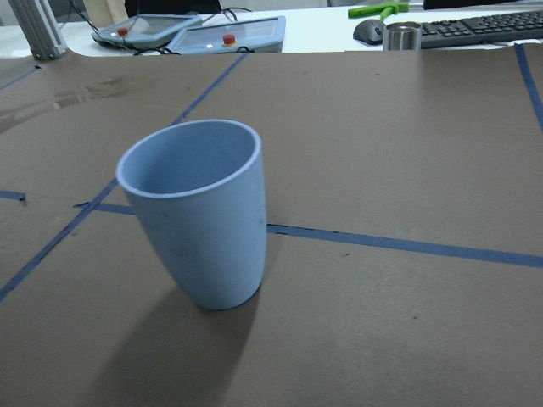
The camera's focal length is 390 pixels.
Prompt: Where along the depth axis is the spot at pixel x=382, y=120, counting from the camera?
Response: Somewhere near 0.428 meters.

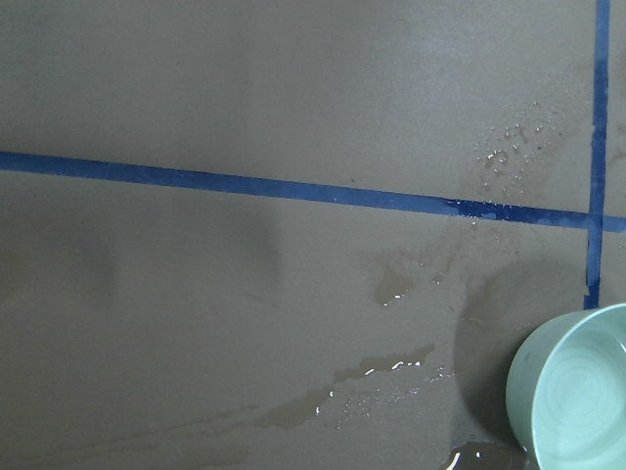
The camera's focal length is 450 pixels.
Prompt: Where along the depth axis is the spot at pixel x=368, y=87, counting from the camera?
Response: Somewhere near 0.268 meters.

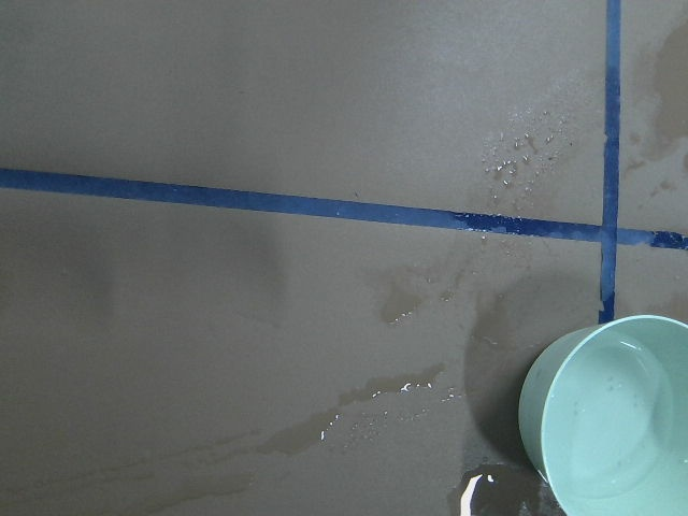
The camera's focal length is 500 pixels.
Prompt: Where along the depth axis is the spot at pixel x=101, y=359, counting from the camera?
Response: Somewhere near 0.253 meters.

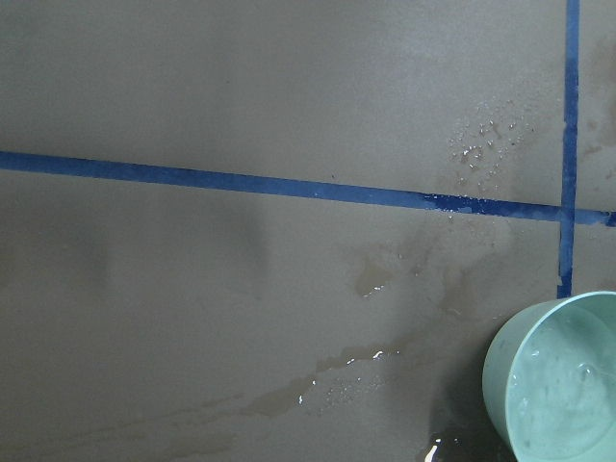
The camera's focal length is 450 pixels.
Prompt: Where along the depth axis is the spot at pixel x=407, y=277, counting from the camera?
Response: Somewhere near 0.275 meters.

